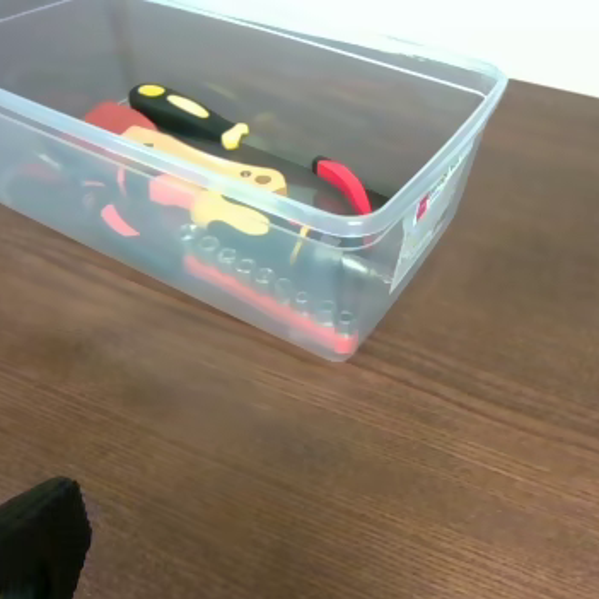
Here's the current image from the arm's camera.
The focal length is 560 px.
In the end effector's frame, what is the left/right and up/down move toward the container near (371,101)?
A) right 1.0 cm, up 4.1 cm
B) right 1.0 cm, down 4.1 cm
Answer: A
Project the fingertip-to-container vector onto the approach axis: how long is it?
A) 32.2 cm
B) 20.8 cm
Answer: A
